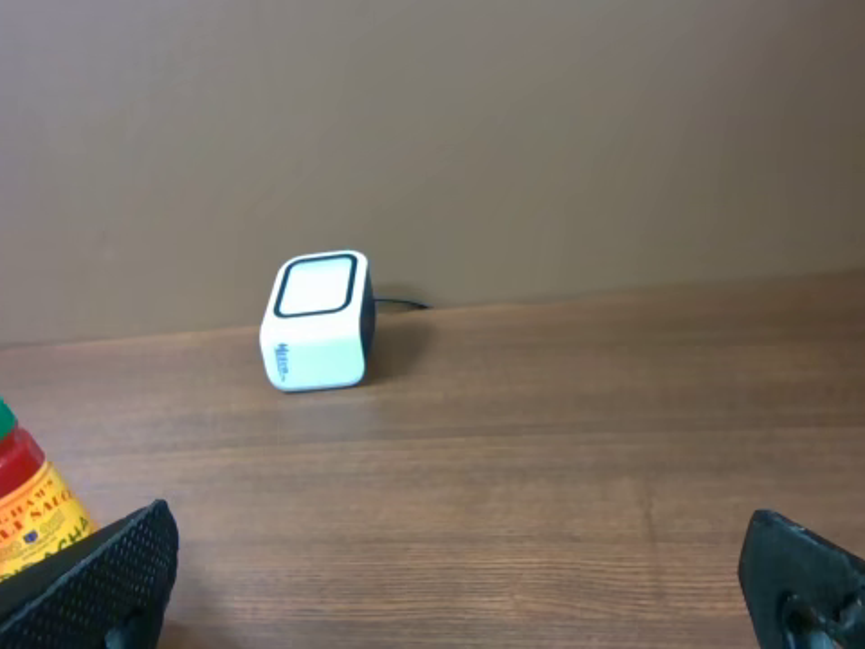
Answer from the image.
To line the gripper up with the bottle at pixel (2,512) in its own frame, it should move 0.185 meters left and 0.096 meters down.
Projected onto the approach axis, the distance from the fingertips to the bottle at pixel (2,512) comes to 0.108 meters.
